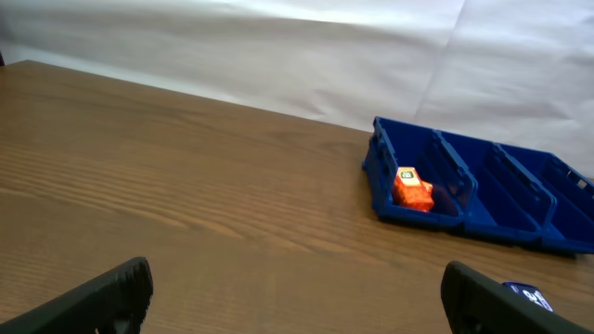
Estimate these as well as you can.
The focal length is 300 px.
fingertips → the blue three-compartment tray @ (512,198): 441mm
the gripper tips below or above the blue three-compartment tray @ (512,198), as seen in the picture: below
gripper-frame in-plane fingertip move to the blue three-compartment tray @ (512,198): right: 289mm / down: 148mm
